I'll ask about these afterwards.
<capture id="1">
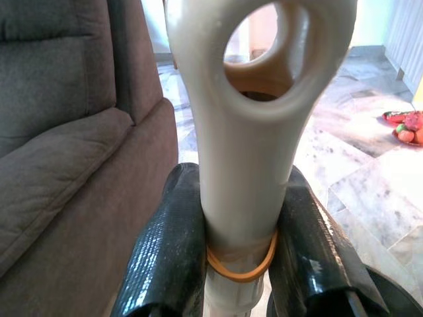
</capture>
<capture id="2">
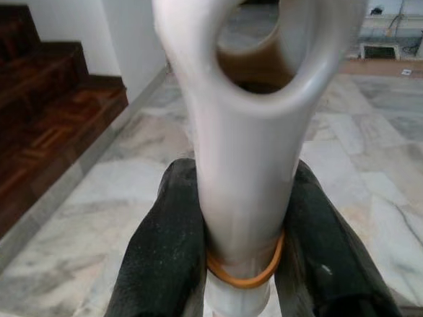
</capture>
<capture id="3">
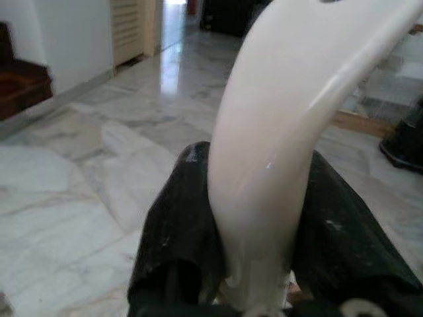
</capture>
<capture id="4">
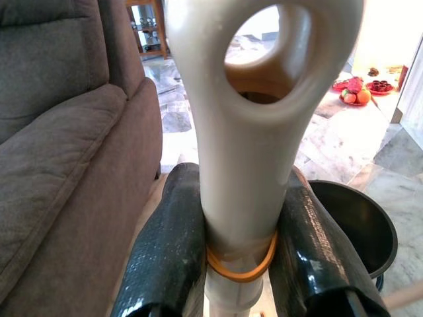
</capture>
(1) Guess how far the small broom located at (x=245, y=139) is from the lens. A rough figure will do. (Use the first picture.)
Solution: ~61 mm
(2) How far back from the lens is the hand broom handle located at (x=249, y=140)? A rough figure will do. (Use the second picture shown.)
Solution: ~67 mm
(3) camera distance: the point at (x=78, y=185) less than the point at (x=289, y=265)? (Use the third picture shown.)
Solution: no
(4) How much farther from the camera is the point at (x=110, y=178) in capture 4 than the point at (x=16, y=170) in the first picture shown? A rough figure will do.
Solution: 167 mm
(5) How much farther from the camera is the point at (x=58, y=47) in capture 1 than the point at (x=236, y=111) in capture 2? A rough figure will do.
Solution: 528 mm
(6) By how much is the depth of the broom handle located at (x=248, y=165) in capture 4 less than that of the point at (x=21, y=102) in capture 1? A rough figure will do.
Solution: 569 mm
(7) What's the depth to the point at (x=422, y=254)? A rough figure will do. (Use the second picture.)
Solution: ~877 mm
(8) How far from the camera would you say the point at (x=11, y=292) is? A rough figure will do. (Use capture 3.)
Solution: ~729 mm
